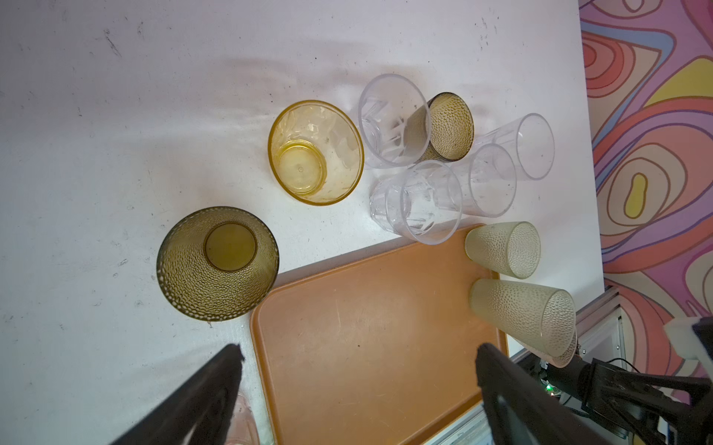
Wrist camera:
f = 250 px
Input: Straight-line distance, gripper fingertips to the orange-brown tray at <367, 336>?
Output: about 253 millimeters
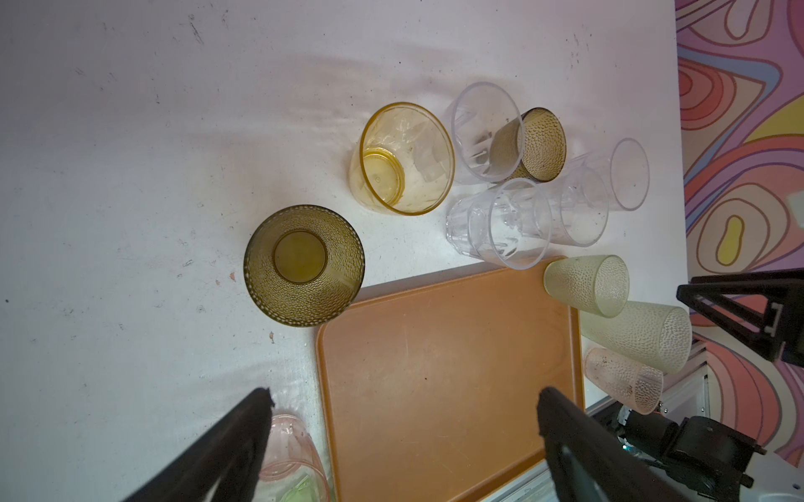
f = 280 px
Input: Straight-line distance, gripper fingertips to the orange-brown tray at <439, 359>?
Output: about 260 millimeters
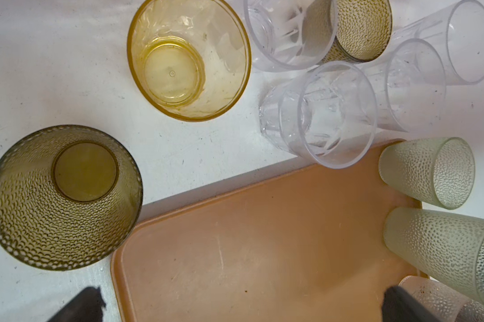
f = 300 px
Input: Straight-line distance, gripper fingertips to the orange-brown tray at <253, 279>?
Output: about 242 millimeters
